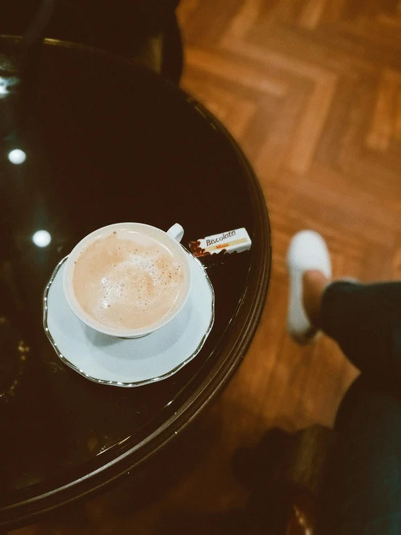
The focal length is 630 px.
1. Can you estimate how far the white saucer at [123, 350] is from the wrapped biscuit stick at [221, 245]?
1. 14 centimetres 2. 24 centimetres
1.
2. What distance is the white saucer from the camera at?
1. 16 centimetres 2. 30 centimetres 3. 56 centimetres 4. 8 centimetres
3.
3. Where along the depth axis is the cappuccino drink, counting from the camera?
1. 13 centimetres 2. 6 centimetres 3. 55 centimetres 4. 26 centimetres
3.
